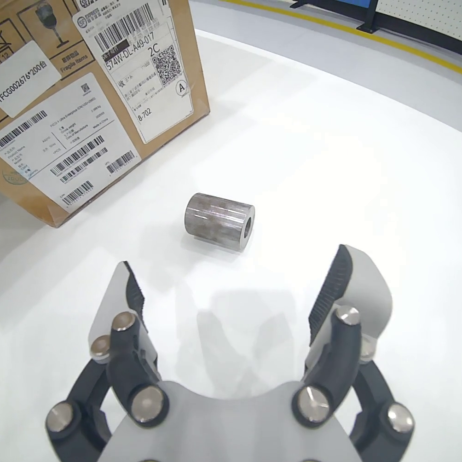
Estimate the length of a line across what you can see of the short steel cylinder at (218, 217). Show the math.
Physical span ≈ 3.8 cm
Endpoints: (213, 243), (223, 198)
Span in pixels = √((223 - 213)² + (243 - 198)²) = 46 px
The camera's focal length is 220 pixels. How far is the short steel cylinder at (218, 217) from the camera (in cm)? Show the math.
Depth = focal length × physical span / span in pixels = 220 × 3.8 / 46 = 18.2 cm
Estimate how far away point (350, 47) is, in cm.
146.9
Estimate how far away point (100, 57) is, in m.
0.167
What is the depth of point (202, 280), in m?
0.190
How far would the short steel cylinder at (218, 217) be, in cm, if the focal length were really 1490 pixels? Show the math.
Depth = focal length × physical span / span in pixels = 1490 × 3.8 / 46 = 123.1 cm
